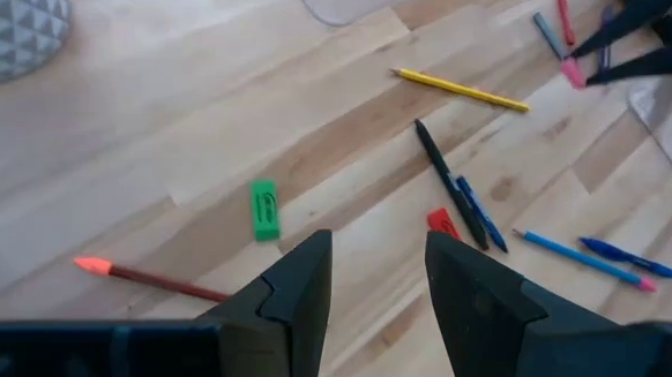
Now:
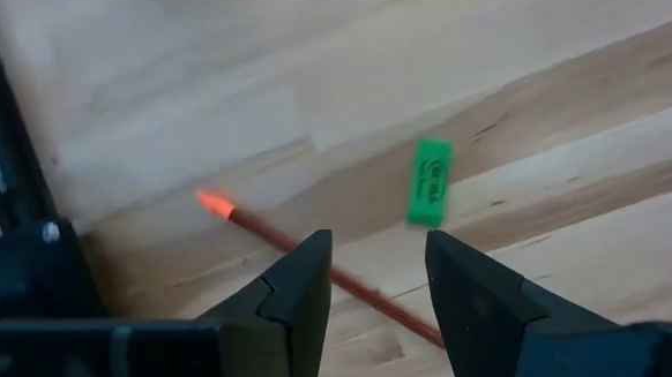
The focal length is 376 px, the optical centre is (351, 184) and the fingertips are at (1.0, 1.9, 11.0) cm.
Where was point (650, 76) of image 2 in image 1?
[373, 126]
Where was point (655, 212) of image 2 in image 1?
[399, 198]
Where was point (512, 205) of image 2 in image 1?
[321, 213]
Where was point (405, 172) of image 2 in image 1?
[247, 206]
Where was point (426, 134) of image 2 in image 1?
[254, 179]
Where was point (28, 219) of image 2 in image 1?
out of view
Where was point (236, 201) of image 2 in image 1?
[111, 258]
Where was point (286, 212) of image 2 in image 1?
[157, 259]
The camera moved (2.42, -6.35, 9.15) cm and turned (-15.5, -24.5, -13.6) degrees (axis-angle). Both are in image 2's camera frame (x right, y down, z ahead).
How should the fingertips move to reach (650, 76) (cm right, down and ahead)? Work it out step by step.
In image 1: (373, 126)
Lens distortion: too large to triangulate
Depth by eye ≈ 20.0 cm
Right of the camera ≈ 16.2 cm
Down from the camera ≈ -5.8 cm
From the fingertips = (right, down, depth) − fingertips = (16.2, -5.8, 20.0) − (1.0, 1.9, 11.0) = (15.2, -7.7, 9.0) cm
Would closing now pinch that exact spot? no
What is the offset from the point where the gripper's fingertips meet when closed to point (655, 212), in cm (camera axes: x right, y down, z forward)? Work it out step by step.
In image 1: (399, 198)
Lens distortion: small
With the camera's turn undone = (399, 198) rotated by (15.5, 24.5, 13.6) degrees = (595, 123)
Disparity in y = 123 − 212 = -89 px
Pixels from centre = 123 − 184 = -61 px
Depth = (focal length × move down − pixels from centre × move ahead) / disparity = (376 × (-6.35) − (-61) × 9.15) / (-89) = (-2387.6 − (-558.15)) / (-89) = -1829.45 / (-89) = 20.6 cm
Right of the camera ≈ 16.9 cm
Down from the camera ≈ 1.6 cm
From the fingertips = (right, down, depth) − fingertips = (16.9, 1.6, 20.6) − (1.0, 1.9, 11.0) = (15.9, -0.3, 9.6) cm
Would closing now pinch that exact spot? no
